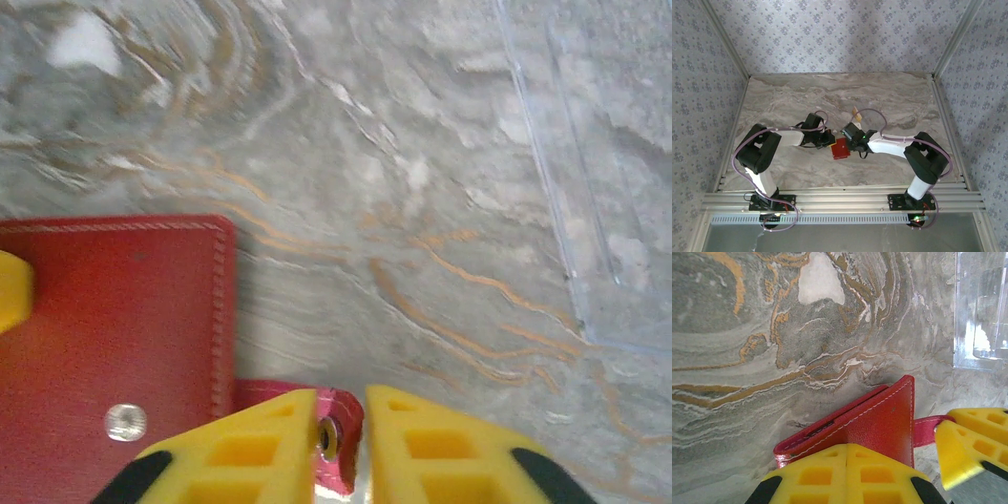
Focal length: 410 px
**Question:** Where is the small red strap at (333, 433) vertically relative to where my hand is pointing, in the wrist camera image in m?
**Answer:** down by 0.006

